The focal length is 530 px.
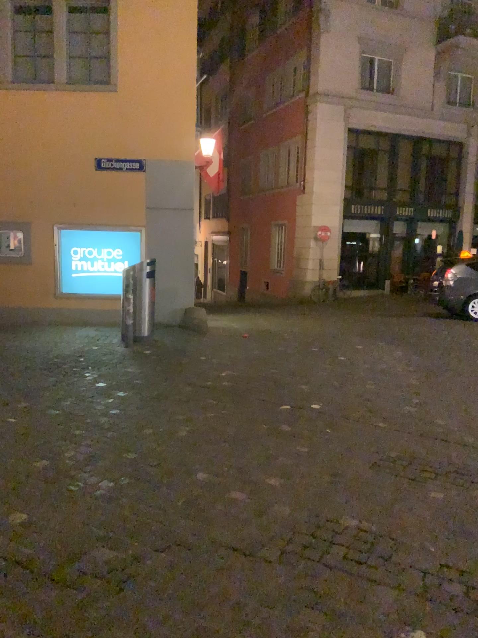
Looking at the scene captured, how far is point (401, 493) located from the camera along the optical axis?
3.16m

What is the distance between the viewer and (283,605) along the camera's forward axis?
2.20 meters

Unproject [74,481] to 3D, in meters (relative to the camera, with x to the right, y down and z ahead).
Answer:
(-1.02, 1.05, 3.29)

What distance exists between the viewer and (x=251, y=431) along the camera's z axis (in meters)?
4.21

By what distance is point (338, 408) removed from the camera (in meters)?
4.75

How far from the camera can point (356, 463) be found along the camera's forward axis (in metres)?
3.59

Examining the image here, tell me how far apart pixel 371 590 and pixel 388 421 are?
2.26 m

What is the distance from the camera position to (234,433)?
414cm

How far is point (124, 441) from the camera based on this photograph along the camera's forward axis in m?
3.96

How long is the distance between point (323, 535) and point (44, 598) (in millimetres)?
1342

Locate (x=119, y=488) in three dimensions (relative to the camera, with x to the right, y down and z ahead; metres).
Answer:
(-0.72, 1.07, 3.21)

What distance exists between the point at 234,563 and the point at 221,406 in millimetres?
2384

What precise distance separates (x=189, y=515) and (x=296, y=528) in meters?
0.59

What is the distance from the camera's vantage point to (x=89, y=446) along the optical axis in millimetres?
3852

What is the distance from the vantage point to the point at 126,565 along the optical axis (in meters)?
2.46

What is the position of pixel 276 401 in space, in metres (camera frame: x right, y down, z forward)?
(0.36, 0.84, 4.97)
